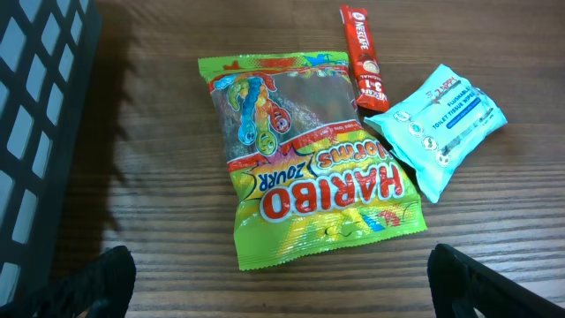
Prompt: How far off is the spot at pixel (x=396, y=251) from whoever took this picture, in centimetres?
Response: 21.1 centimetres.

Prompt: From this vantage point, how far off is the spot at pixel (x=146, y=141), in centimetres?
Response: 23.0 centimetres.

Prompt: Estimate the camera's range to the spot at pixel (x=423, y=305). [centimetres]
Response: 19.5 centimetres.

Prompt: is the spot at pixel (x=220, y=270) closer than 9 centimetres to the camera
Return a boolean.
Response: False

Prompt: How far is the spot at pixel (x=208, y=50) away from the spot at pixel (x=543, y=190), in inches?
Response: 13.2 inches.

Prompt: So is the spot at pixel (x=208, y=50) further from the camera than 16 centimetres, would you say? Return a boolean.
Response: True

